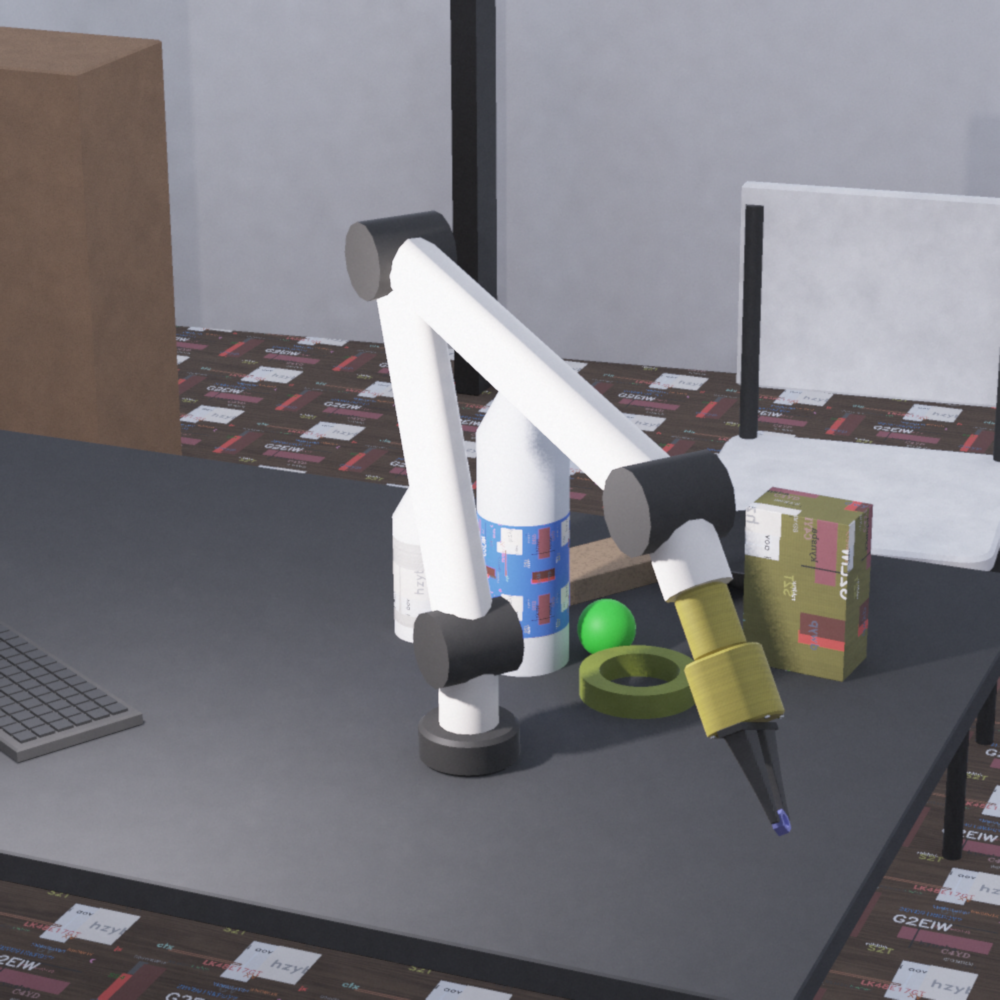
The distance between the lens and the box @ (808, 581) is 2.7 meters.
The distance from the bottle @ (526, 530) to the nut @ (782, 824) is 0.6 meters.
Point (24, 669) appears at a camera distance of 2.7 meters.
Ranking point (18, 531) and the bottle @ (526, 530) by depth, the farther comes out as point (18, 531).
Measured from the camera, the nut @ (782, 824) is 2.1 meters away.
